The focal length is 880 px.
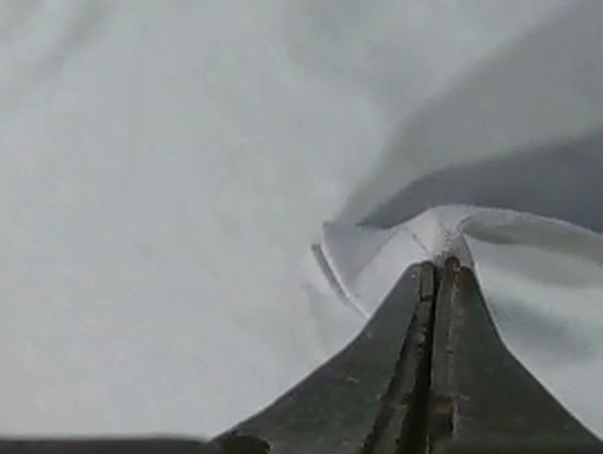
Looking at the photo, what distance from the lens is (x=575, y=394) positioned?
266mm

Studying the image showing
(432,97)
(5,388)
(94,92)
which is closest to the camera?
(432,97)

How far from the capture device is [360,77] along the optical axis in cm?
28.9

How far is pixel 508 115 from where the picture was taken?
25.9 centimetres

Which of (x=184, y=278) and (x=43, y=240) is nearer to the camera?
(x=184, y=278)

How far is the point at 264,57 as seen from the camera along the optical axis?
311 millimetres

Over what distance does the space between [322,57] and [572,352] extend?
0.126m

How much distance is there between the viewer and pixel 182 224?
0.363m

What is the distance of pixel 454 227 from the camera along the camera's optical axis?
274 millimetres

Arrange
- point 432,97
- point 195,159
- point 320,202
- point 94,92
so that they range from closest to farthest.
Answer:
point 432,97, point 320,202, point 195,159, point 94,92

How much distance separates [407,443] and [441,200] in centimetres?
21.1

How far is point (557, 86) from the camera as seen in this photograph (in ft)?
0.808

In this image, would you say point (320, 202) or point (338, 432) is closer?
point (338, 432)

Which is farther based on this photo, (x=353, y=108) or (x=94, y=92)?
(x=94, y=92)

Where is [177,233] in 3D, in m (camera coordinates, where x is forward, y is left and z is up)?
(0.366, 0.048, -0.002)

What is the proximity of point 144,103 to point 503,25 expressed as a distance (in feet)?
0.520

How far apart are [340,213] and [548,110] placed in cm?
8.9

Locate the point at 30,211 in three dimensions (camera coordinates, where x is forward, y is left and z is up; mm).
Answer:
(421, 118, 8)

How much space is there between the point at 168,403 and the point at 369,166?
0.529ft

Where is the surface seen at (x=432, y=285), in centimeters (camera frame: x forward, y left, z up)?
(13.1, -2.0, -0.9)

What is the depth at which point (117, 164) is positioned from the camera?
1.232ft

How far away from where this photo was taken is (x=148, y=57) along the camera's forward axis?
346 millimetres

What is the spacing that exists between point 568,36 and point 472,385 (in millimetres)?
175
